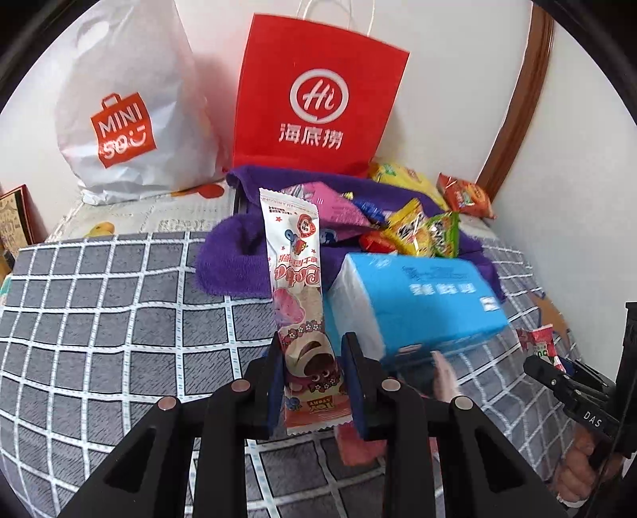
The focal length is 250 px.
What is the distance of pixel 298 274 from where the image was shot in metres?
0.11

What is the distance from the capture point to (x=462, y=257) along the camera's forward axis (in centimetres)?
32.0

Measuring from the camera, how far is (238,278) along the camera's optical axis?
19.0cm

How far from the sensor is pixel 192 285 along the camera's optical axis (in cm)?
19.6

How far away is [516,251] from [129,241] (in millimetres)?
743

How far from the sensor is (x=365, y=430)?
0.06 meters

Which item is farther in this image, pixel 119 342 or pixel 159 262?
pixel 159 262

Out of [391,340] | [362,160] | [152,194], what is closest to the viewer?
[391,340]

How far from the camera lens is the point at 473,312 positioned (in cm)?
17.1

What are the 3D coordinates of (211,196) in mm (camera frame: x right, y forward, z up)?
(-145, 312, 113)

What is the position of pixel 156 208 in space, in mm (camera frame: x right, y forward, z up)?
(-208, 267, 91)

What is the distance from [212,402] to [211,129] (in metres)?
0.35

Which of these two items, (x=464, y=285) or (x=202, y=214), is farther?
(x=202, y=214)

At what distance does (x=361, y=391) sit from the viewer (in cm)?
7.4

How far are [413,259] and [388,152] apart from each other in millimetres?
391

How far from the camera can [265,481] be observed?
4.18 inches

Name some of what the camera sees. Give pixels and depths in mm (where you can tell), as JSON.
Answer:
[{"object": "long white-and-pink candy packet", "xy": [295, 271], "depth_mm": 111}, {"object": "white plastic bag", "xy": [124, 120]}, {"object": "red paper bag", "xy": [315, 100], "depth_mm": 279}, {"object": "blue tissue pack", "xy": [418, 303], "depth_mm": 162}, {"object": "purple towel", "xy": [231, 263], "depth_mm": 185}]

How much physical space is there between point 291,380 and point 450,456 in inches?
2.87
